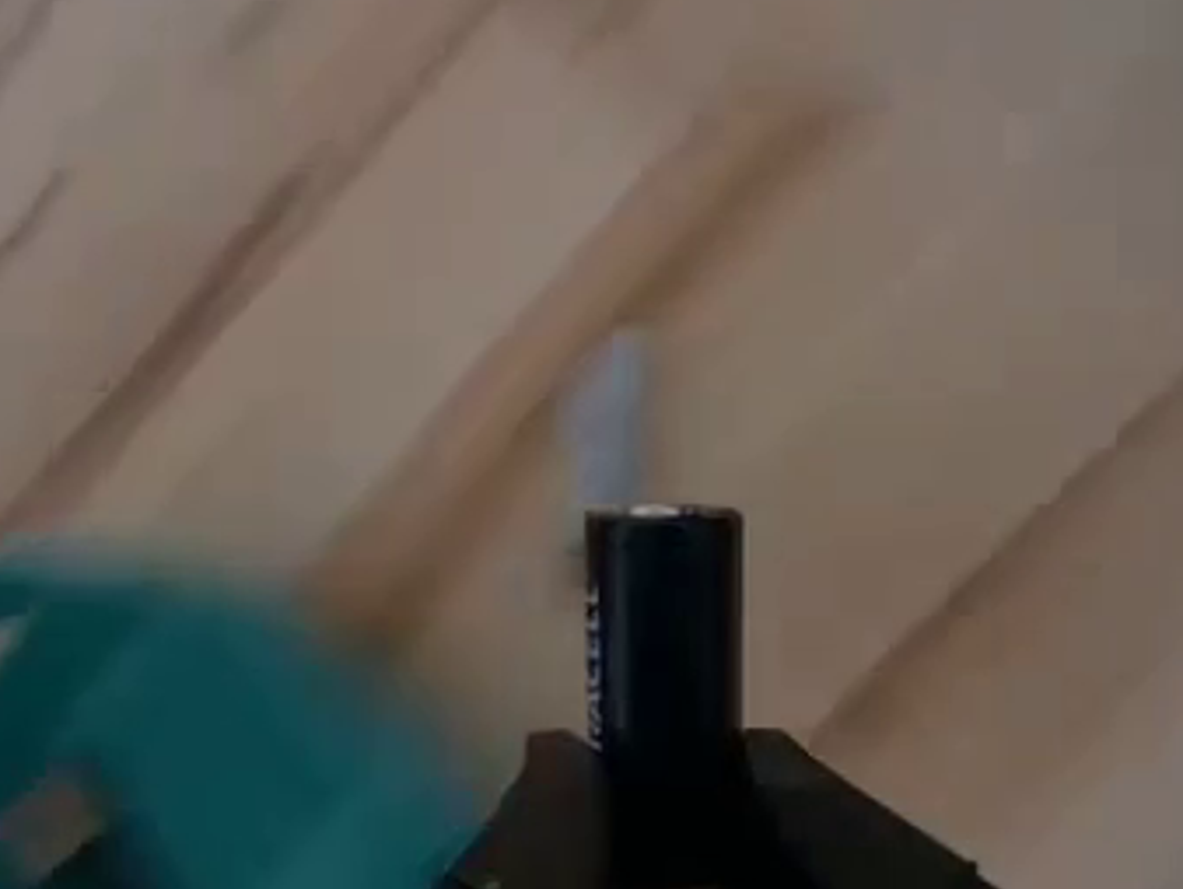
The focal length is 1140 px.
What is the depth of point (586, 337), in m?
0.210
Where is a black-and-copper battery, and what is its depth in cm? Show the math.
Location: (663, 544)
Edges: (609, 779), (742, 777)
Span in pixels = √((742 − 609)² + (779 − 777)²) = 133 px
Real span ≈ 1.1 cm
Distance = focal length × real span / span in pixels = 1140 × 1.1 / 133 = 9.4 cm
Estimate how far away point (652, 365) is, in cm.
20.8
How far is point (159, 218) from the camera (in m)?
0.225
